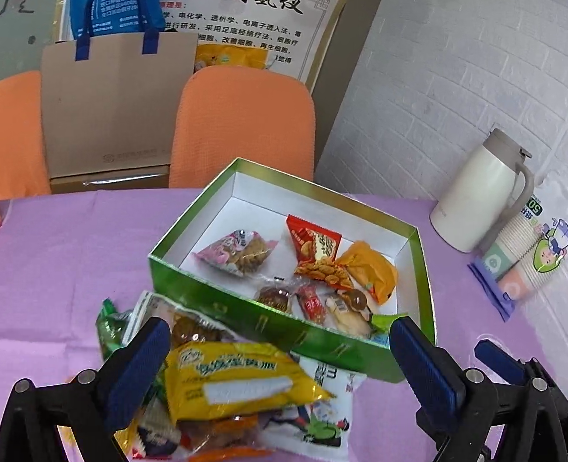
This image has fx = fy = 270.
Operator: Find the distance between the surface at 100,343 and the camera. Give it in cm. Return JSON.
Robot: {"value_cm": 17.4}
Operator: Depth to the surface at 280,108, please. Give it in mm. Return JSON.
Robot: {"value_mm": 611}
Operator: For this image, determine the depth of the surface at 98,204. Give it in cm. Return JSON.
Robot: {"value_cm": 31.1}
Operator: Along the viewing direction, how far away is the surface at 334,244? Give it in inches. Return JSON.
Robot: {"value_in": 13.2}
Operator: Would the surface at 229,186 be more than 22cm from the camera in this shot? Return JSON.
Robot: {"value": true}
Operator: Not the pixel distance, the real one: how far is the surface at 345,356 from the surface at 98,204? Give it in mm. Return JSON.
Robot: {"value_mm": 360}
